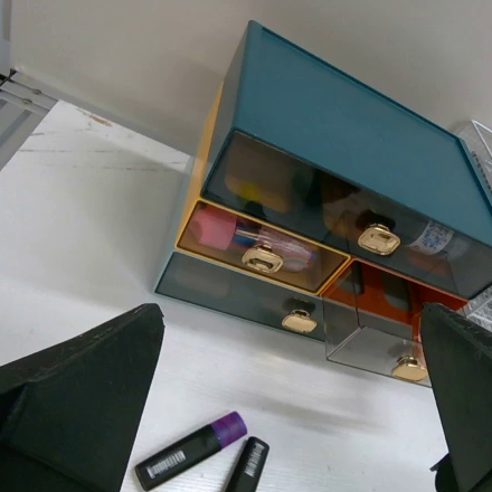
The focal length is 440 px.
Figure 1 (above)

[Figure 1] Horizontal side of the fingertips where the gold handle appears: right
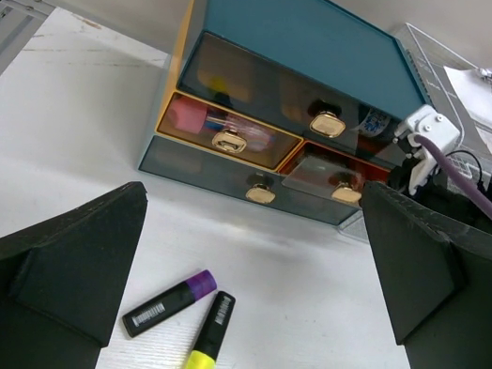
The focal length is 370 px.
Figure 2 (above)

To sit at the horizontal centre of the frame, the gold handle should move left.
